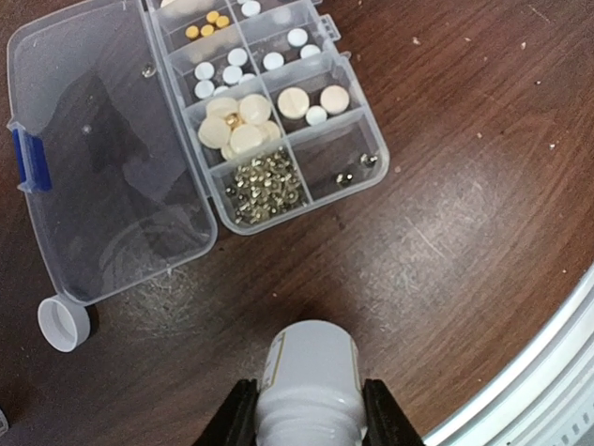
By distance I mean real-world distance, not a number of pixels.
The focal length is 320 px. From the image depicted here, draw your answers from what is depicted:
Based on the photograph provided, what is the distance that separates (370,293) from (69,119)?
0.551 feet

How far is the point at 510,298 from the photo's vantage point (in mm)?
127

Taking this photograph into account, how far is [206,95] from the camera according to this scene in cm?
12.1

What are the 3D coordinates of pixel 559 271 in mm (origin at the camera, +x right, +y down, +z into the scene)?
(138, 25, 125)

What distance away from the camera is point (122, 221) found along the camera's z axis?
0.424 feet

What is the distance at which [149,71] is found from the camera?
0.124 meters

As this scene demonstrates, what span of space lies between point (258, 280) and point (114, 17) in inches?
6.03

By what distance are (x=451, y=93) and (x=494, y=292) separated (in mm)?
94

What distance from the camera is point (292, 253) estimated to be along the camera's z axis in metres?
0.128

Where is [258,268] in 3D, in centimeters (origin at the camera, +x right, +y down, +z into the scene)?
(-1.6, 1.9, 12.9)

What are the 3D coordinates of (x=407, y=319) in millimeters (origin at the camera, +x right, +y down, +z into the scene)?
(49, 43, 129)

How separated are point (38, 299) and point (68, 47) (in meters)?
0.141

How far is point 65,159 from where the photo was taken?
0.128 meters

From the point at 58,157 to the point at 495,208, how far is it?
0.214 m

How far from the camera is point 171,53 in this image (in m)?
0.114

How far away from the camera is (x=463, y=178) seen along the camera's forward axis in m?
0.124

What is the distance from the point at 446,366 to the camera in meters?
0.130

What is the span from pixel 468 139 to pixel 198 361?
160 mm
